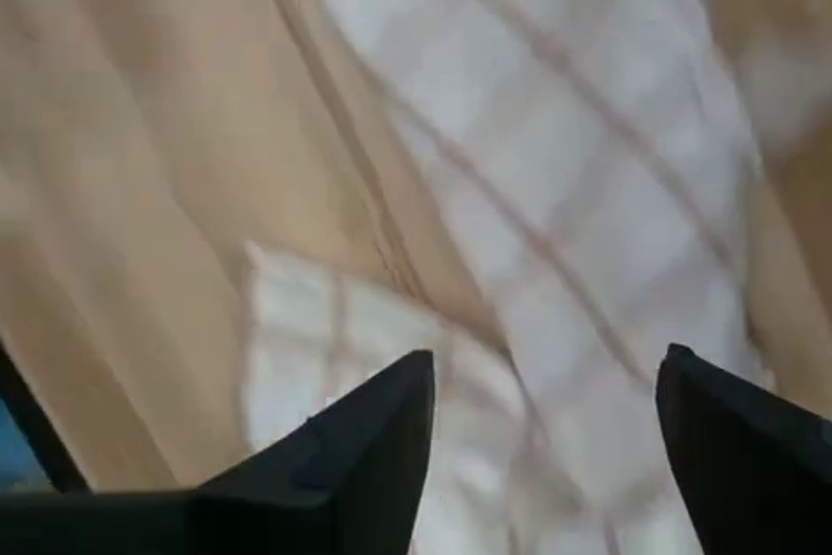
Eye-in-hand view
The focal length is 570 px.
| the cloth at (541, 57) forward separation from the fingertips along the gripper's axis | 0.190 m |
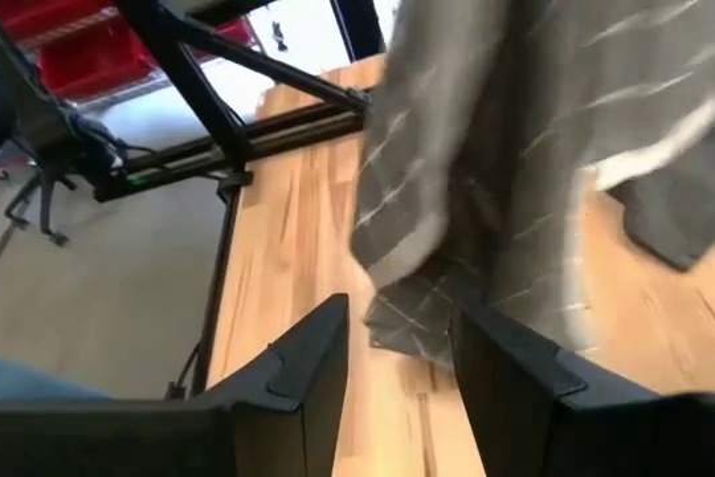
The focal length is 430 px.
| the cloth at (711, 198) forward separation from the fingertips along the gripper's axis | 0.296 m |
